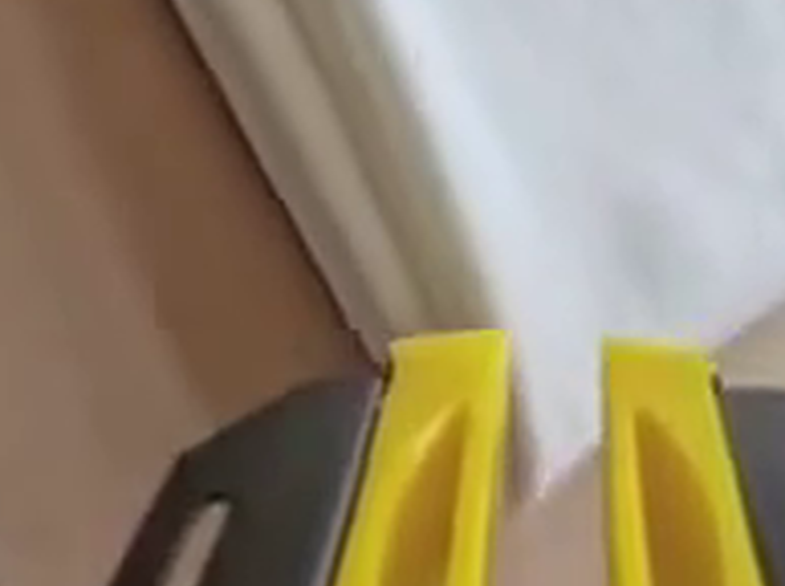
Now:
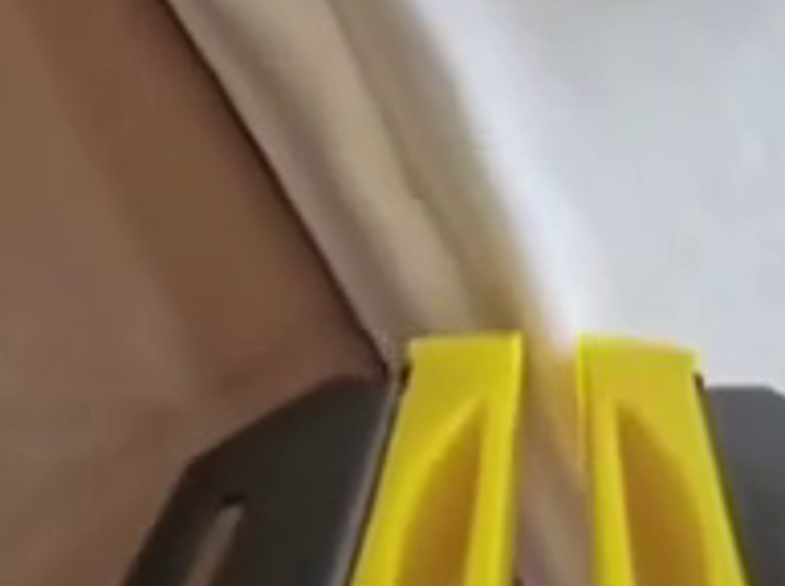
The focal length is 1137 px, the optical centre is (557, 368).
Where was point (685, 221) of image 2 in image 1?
[507, 41]
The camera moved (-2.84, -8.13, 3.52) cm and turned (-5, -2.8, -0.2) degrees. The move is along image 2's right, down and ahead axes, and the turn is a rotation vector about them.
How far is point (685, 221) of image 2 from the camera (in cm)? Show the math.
Same point in image 1: (507, 41)
Lens distortion: small
Without the rotation = (507, 41) rotated by (5, 2.8, 0.2) degrees = (563, -69)
Disparity in y = -69 - 221 = -290 px
Pixels from centre = -69 - 368 = -437 px
Depth = (focal length × move down - pixels from centre × move ahead) / disparity = (1137 × (-8.13) - (-437) × 3.52) / (-290) = (-9243.81 - (-1538.24)) / (-290) = -7705.57 / (-290) = 26.6 cm
